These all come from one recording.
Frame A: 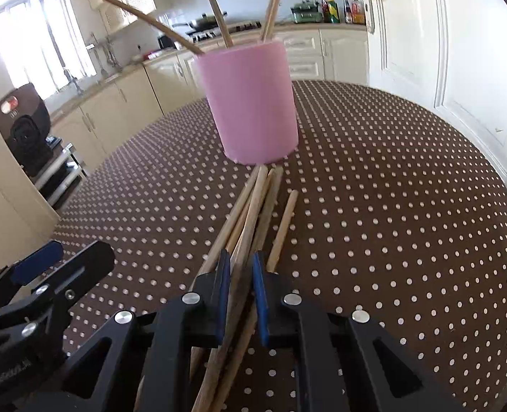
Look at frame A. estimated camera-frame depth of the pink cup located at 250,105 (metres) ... 0.163
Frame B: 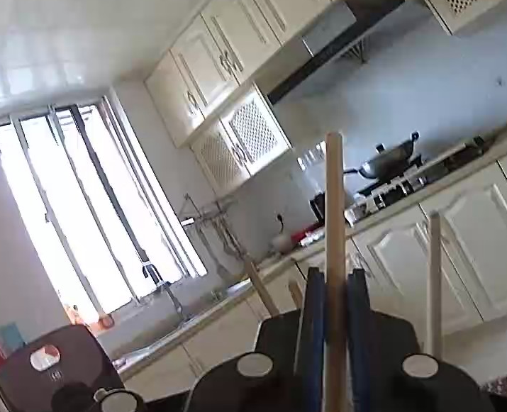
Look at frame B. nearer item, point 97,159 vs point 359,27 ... point 359,27
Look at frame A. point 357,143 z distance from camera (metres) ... 0.203
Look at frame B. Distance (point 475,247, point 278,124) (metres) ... 1.258
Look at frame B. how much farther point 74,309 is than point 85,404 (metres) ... 1.264
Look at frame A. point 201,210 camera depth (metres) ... 0.180
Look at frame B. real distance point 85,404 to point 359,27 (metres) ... 1.740
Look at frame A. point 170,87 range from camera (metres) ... 1.756
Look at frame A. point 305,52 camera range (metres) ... 1.320
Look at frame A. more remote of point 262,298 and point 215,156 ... point 215,156
